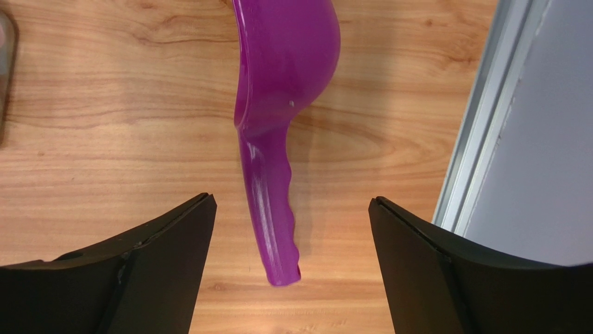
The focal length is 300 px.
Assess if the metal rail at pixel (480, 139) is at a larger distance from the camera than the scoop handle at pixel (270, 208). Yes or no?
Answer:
yes
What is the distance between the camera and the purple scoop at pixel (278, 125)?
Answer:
about 15.8 centimeters
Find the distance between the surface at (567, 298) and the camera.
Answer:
about 4.5 centimeters
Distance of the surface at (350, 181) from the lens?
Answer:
about 18.9 centimeters
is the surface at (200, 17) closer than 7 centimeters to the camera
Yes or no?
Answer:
no
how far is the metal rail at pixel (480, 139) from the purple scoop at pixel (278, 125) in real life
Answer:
about 15.1 centimeters
